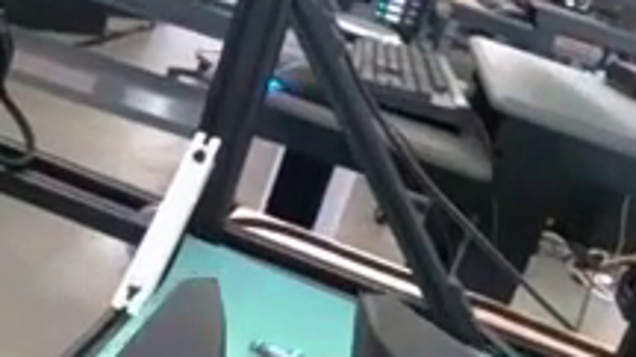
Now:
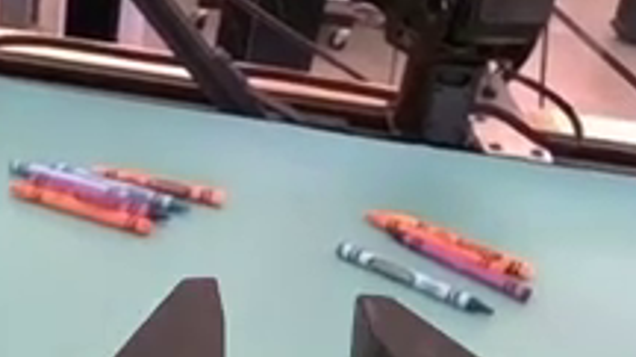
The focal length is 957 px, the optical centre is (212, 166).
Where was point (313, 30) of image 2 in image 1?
[523, 264]
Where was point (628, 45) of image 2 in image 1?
out of view
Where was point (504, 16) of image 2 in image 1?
out of view
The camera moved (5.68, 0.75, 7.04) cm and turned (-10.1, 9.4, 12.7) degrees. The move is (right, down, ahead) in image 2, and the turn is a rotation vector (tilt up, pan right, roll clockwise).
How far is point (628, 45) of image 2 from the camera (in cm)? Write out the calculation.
In image 1: out of view, so can't triangulate
Depth by eye ≈ 388.3 cm
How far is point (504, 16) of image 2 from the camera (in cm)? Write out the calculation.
In image 1: out of view, so can't triangulate
Depth by eye ≈ 63.3 cm
